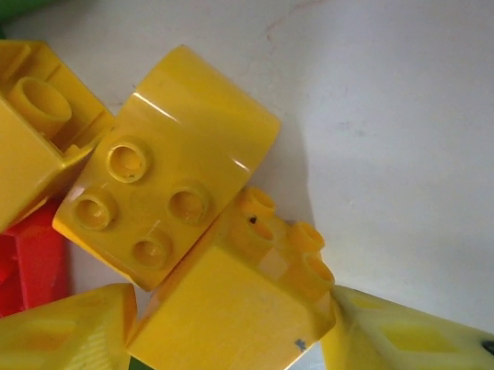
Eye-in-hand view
Question: To wedge a folded napkin into the gap between the yellow lego at (243, 311) and the curved yellow brick at (165, 195), which side of the curved yellow brick at (165, 195) should it go against, from the camera's view: right or left?
Answer: right

Question: If a vertical line swept across the image from left to right, which would it hit last: the curved yellow brick at (165, 195) or the yellow lego at (243, 311)?
Answer: the yellow lego

Question: Compared with the yellow lego at (243, 311), does the curved yellow brick at (165, 195) have more room between it and the photo's top edge?
Answer: no

Question: Suppose the wrist-camera picture is spun 180 degrees. Of the curved yellow brick at (165, 195) or the yellow lego at (243, 311), which ends up closer to the image's top?
Answer: the yellow lego

